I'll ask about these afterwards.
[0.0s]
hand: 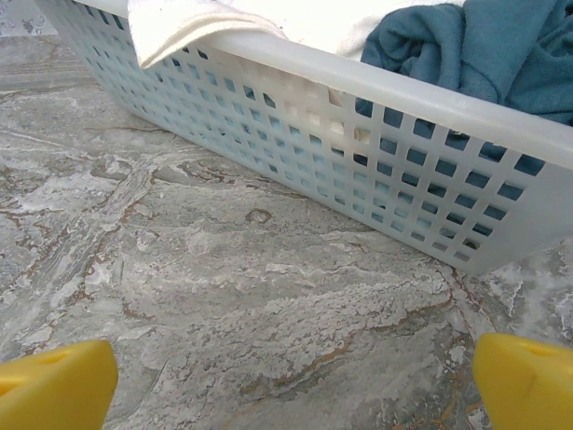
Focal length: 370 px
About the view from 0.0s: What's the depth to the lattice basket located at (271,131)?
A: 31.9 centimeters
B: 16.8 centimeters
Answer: B: 16.8 centimeters
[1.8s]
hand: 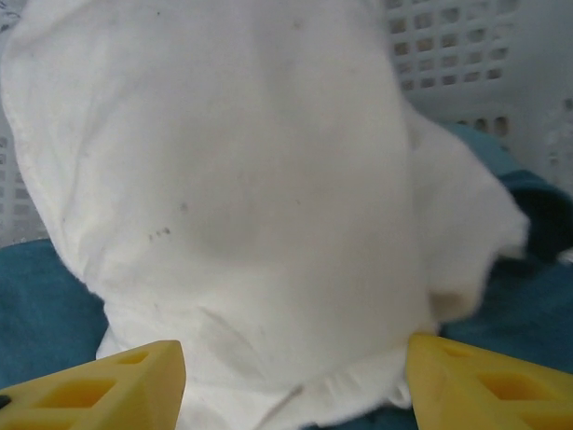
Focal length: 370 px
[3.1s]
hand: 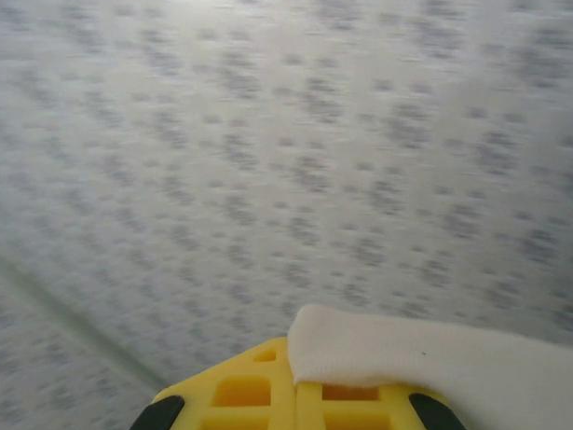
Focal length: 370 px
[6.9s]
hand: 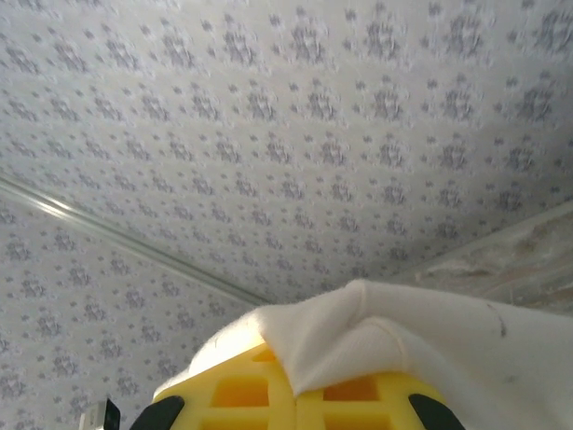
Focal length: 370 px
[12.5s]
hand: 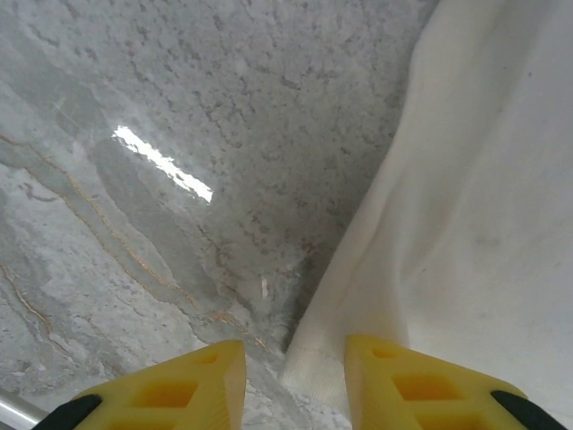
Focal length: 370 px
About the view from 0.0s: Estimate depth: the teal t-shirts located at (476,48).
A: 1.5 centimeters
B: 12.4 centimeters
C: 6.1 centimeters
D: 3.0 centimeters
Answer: B: 12.4 centimeters
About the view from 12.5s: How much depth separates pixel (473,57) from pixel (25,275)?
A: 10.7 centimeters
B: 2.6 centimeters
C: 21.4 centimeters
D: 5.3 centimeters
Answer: B: 2.6 centimeters
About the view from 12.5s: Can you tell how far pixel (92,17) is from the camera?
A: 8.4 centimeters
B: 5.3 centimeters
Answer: A: 8.4 centimeters
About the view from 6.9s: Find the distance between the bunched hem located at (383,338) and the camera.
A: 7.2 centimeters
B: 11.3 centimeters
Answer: A: 7.2 centimeters
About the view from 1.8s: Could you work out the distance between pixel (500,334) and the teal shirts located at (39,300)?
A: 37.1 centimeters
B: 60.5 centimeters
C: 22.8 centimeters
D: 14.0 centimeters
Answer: C: 22.8 centimeters
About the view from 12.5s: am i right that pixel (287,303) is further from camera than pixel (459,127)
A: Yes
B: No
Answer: A: Yes
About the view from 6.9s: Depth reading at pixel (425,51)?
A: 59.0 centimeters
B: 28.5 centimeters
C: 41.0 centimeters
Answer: C: 41.0 centimeters
